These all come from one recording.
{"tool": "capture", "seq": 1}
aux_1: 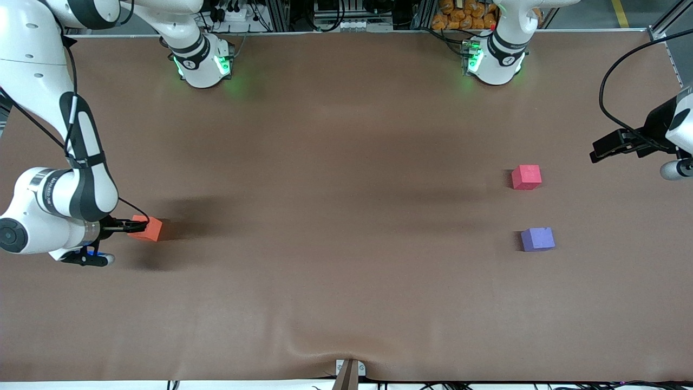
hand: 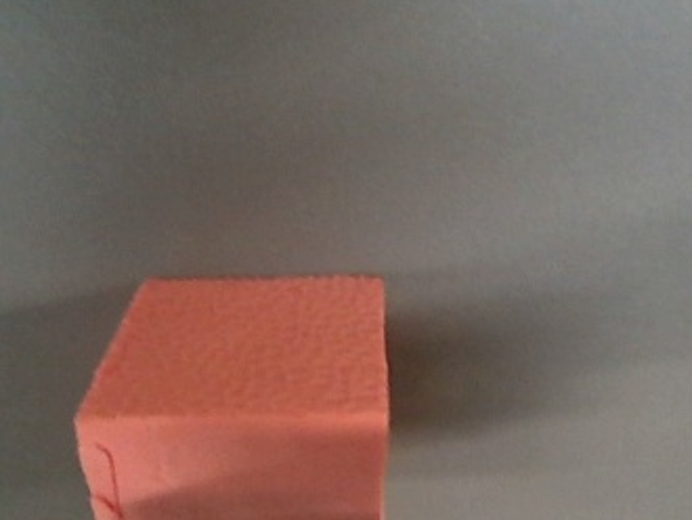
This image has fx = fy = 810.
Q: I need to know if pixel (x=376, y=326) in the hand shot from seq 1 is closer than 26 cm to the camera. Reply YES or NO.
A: YES
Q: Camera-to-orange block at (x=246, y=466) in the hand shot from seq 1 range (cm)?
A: 16.3 cm
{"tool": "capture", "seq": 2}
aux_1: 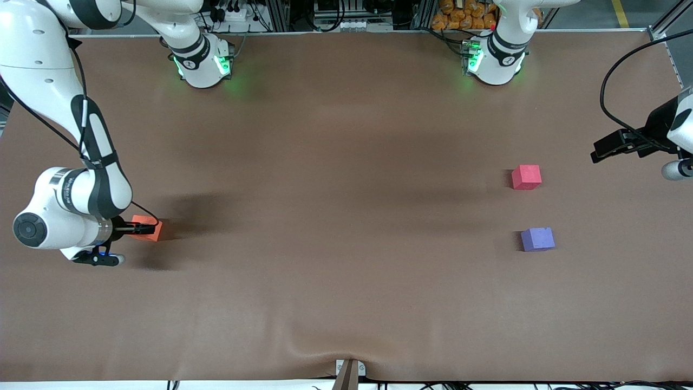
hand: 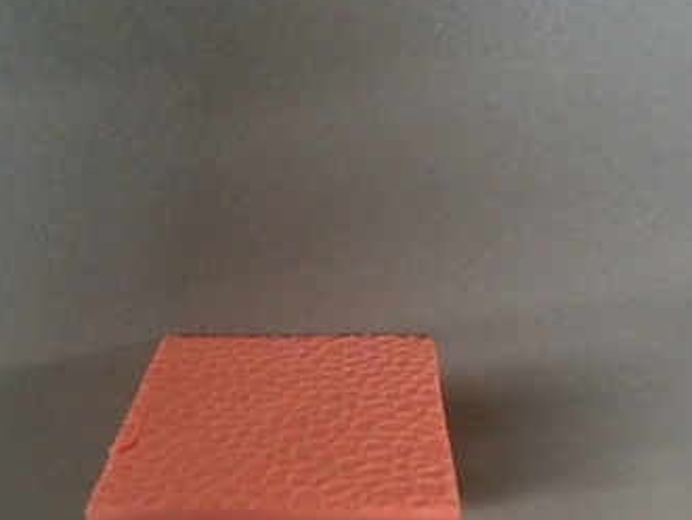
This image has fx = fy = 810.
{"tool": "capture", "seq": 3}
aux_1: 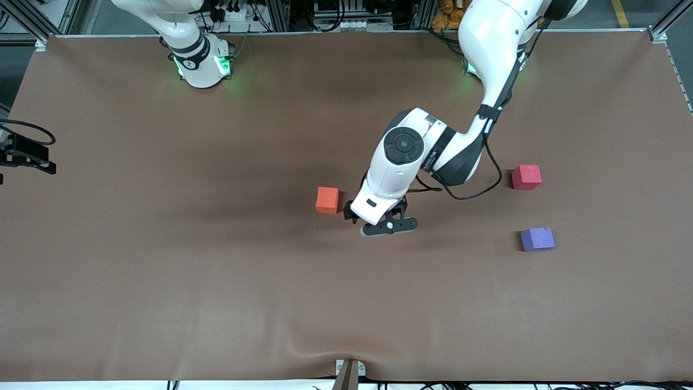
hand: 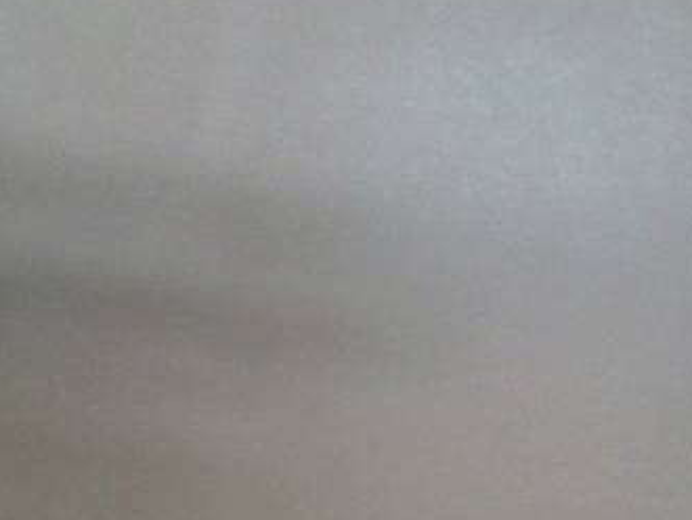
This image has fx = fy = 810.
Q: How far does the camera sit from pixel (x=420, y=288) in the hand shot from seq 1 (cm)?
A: 20.8 cm
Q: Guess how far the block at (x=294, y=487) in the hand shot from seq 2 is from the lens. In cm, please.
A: 13.6 cm
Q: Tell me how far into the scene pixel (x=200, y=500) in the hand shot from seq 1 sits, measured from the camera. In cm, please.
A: 16.6 cm
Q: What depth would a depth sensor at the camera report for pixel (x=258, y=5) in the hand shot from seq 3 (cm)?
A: 59.4 cm
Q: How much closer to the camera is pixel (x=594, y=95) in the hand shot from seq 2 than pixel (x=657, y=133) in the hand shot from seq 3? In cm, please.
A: 43.1 cm
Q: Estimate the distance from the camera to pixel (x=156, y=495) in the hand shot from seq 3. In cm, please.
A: 65.3 cm
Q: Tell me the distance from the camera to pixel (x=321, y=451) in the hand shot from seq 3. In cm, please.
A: 64.1 cm
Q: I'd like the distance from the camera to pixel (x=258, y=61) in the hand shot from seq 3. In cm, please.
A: 60.0 cm
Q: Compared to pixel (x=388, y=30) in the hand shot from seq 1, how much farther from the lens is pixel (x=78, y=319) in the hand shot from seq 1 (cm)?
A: 3.3 cm
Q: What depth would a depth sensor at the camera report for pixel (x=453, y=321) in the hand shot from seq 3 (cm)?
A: 62.0 cm
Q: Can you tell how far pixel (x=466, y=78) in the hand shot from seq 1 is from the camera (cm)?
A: 18.5 cm
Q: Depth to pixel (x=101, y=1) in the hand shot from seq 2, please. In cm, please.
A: 15.7 cm
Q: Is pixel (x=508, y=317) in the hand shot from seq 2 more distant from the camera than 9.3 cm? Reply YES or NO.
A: YES
